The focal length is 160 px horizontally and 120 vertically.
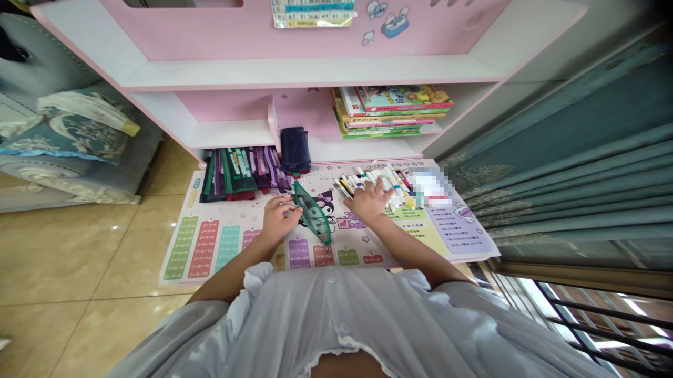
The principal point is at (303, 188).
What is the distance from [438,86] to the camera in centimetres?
37.8

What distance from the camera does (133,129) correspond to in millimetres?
957

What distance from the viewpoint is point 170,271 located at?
0.373 metres

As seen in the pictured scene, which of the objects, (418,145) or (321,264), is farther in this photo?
(418,145)

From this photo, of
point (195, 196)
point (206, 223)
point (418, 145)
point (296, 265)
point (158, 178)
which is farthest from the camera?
point (158, 178)

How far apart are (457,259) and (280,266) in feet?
1.467

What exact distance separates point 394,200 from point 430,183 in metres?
0.179

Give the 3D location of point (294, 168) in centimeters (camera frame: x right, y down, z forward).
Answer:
(-2.6, -7.6, 45.7)

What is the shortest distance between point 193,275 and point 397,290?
0.415 m

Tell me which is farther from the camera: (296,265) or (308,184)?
(308,184)

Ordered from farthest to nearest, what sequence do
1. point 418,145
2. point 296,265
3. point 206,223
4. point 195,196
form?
point 418,145 → point 195,196 → point 206,223 → point 296,265

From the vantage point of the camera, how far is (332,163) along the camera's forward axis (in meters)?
0.558

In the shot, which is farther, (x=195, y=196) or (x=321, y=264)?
(x=195, y=196)

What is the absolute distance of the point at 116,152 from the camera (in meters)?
0.908

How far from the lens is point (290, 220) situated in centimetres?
35.8

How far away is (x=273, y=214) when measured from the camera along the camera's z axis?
0.354 meters

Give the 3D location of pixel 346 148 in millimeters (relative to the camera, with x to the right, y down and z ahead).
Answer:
(158, -199, 604)

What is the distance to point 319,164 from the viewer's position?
21.95 inches

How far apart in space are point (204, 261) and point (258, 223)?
0.164 metres

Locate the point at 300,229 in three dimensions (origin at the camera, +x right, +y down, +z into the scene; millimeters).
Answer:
(-9, 146, 435)

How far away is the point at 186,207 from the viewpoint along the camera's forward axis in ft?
1.518

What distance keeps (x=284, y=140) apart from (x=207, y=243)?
457mm

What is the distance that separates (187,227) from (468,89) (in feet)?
2.672
